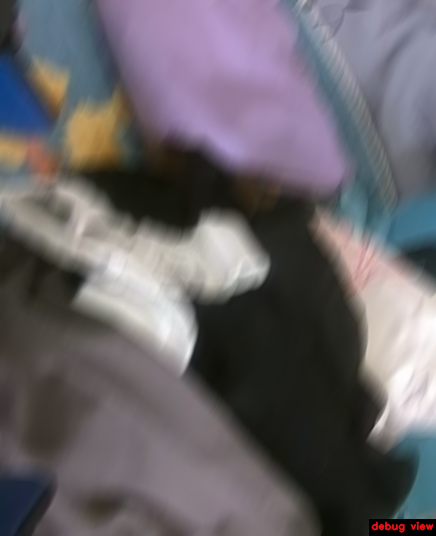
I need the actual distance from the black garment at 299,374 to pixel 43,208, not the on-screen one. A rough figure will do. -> roughly 5 inches
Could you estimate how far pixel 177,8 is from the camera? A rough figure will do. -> roughly 12 inches
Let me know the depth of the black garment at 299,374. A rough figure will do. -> roughly 9 inches
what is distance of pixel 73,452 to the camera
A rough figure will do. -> roughly 7 inches
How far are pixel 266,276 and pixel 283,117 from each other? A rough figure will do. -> roughly 6 inches
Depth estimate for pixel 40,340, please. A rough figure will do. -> roughly 7 inches
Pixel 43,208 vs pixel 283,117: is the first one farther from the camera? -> no
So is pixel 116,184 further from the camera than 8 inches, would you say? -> yes
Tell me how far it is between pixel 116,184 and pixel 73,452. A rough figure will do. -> roughly 6 inches
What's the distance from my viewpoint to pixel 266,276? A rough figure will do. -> roughly 10 inches
